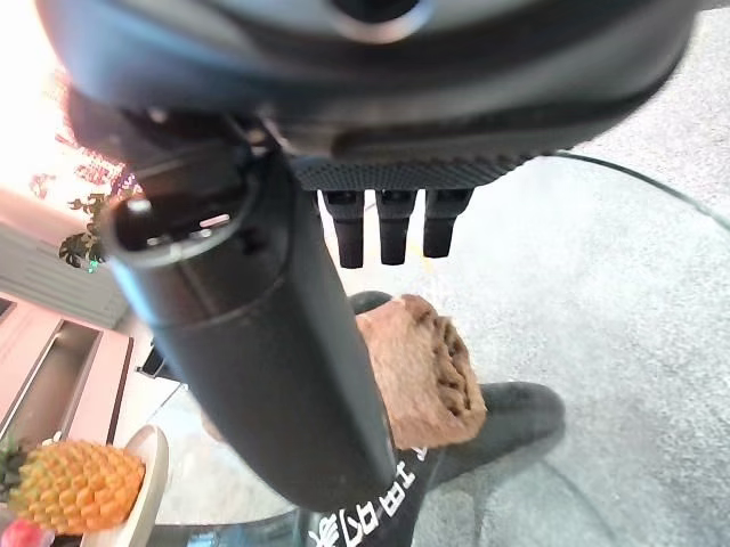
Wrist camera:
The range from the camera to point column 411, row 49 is 43 millimeters.
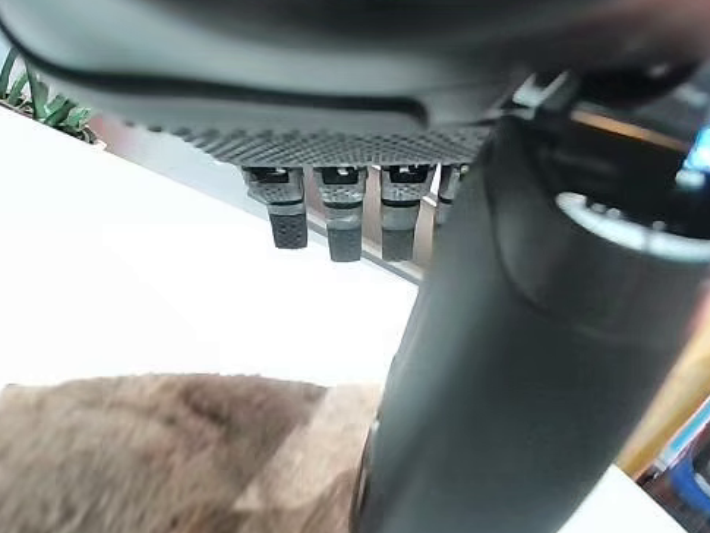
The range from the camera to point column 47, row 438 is 99 millimeters.
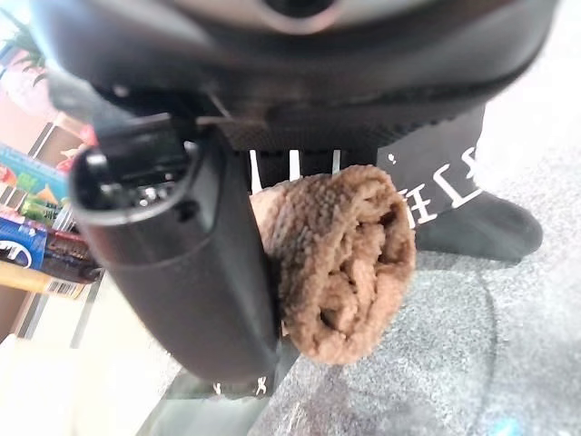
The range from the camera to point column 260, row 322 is 70 millimeters.
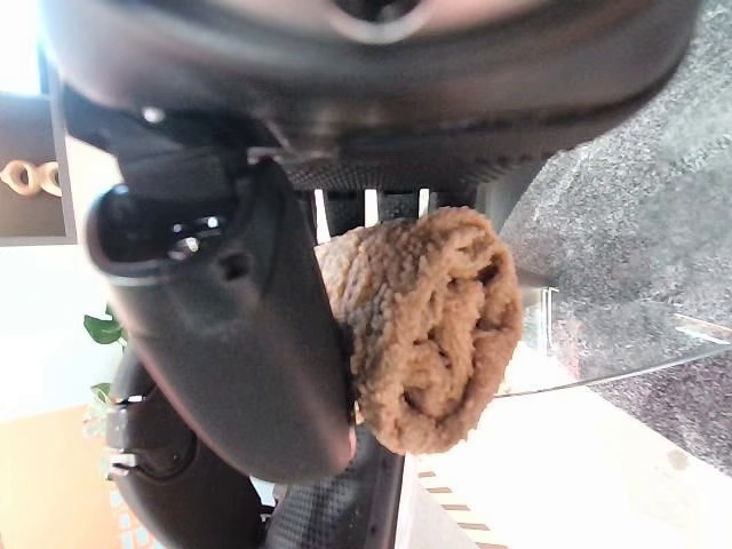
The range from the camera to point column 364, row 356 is 82 millimeters.
